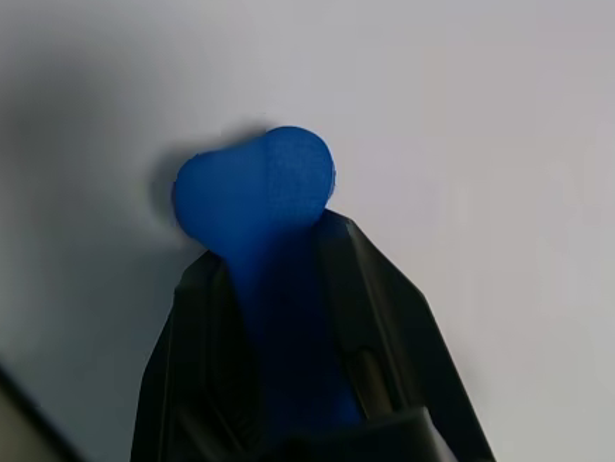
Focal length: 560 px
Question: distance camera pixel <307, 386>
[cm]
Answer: Estimated at 12.4 cm.

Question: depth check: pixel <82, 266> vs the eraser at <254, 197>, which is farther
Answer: Pixel <82, 266> is further away.

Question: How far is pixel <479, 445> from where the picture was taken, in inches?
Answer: Roughly 3.0 in from the viewpoint.

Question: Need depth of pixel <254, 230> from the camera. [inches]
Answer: Approximately 4.7 in.

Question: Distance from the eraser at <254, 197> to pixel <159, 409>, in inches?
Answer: Straight line: 1.9 in.

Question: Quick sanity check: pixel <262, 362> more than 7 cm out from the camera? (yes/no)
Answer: yes

